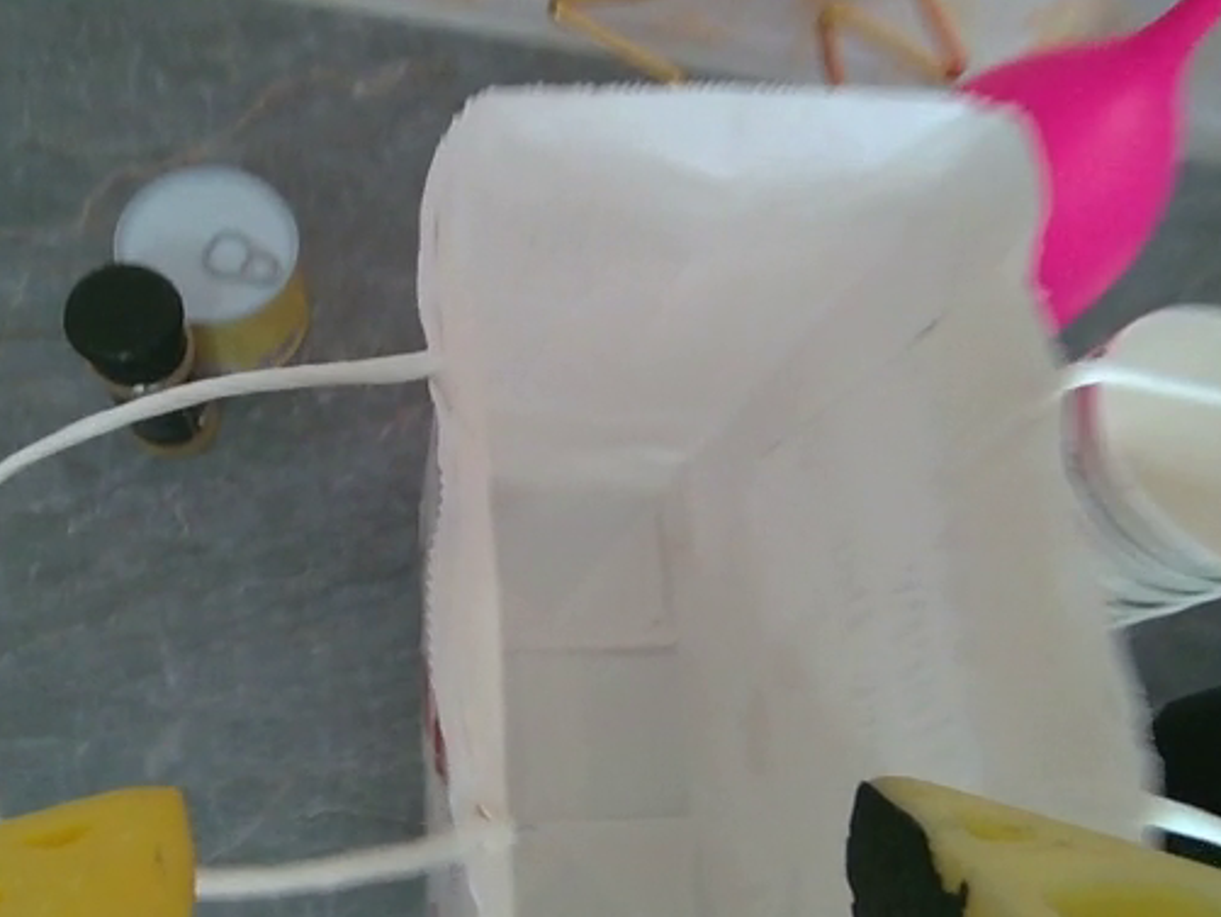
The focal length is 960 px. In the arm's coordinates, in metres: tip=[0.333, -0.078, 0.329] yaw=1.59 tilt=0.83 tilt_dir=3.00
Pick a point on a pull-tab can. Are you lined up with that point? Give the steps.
Pull-tab can: at (215, 254)
Going straight down, the gripper lands at: (454, 834)
Error right in the picture ≈ -0.084 m
Error up in the picture ≈ 0.229 m
Picture right, in the arm's axes = (cos(yaw), sin(yaw)) = (cos(1.59), sin(1.59)) = (-0.019, 1.000)
Picture up, in the arm's axes = (-sin(yaw), cos(yaw)) = (-1.000, -0.019)
Move = error right · picture right + error up · picture up = -0.084 · (-0.019, 1.000) + 0.229 · (-1.000, -0.019) = (-0.227, -0.088) m
Goal = tip + move = (0.333, -0.078) + (-0.227, -0.088) = (0.106, -0.166) m
Distance to move = √((-0.227)² + (-0.088)²) = 0.243 m
Lined up (within 0.02 m)? 0.243 ≥ 0.02, so no
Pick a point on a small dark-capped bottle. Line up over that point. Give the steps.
Small dark-capped bottle: at (130, 329)
Going straight down, the gripper lands at: (454, 834)
Error right in the picture ≈ -0.102 m
Error up in the picture ≈ 0.168 m
Picture right, in the arm's axes = (cos(yaw), sin(yaw)) = (cos(1.59), sin(1.59)) = (-0.019, 1.000)
Picture up, in the arm's axes = (-sin(yaw), cos(yaw)) = (-1.000, -0.019)
Move = error right · picture right + error up · picture up = -0.102 · (-0.019, 1.000) + 0.168 · (-1.000, -0.019) = (-0.166, -0.105) m
Goal = tip + move = (0.333, -0.078) + (-0.166, -0.105) = (0.167, -0.183) m
Distance to move = √((-0.166)² + (-0.105)²) = 0.196 m
Lined up to begin with (within 0.02 m)? 0.196 ≥ 0.02, so no
